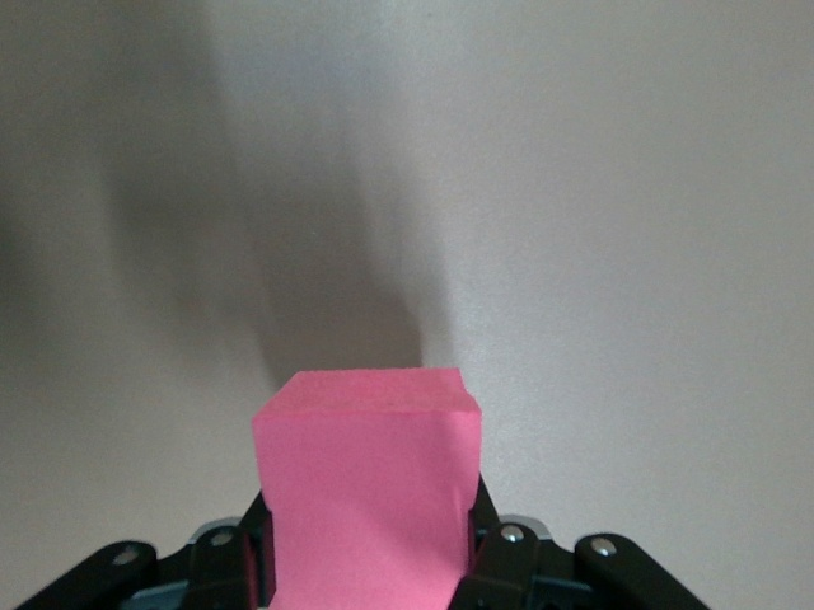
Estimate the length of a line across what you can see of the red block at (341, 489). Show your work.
Real size ≈ 5.3 cm
Endpoints: (262, 489), (476, 489)
Size in the image = 476 − 262 = 214 px
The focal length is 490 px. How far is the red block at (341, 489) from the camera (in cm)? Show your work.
Depth = focal length × real size ÷ size in the image = 490 × 5.3 ÷ 214 = 12.1 cm
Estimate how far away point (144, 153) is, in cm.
21.8
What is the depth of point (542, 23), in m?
0.22
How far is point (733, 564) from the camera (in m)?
0.25
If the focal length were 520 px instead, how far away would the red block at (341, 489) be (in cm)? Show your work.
Depth = focal length × real size ÷ size in the image = 520 × 5.3 ÷ 214 = 12.9 cm
